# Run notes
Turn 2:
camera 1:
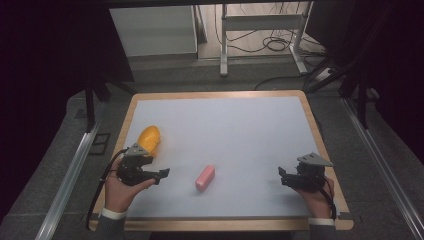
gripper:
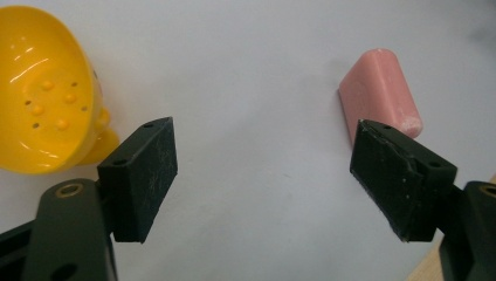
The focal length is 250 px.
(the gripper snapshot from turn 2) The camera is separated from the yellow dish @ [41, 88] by 18.3 cm.
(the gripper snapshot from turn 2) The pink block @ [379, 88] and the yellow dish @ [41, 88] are 24.7 cm apart.
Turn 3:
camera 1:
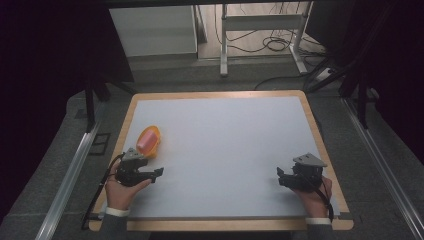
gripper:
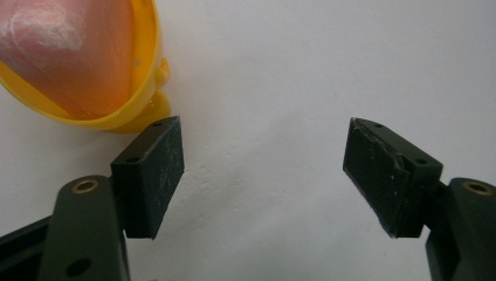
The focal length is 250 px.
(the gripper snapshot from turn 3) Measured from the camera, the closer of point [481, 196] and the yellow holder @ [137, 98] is point [481, 196].
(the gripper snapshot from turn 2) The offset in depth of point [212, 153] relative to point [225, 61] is -4.0 cm.
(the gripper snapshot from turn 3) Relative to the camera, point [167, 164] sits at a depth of 9.4 cm.
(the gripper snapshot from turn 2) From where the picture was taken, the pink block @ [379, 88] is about 18.7 cm away.
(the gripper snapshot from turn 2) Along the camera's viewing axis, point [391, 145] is 8.5 cm out.
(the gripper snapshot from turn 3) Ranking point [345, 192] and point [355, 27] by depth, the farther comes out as point [355, 27].
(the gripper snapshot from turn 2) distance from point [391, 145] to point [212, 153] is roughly 14.2 cm
